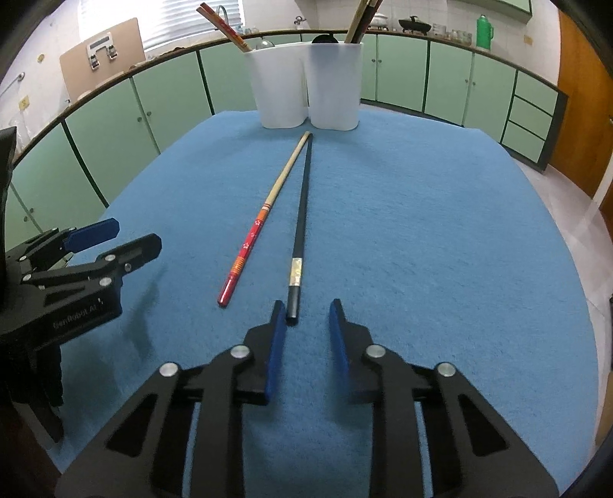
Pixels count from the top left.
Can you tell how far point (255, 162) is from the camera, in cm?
24.1 cm, roughly.
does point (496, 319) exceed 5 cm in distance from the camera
yes
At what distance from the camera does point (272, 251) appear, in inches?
Somewhere near 6.2 in.
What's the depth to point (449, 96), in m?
Around 1.326 m.
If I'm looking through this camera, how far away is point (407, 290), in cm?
Approximately 13.1 cm.
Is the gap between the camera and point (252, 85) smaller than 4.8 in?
no
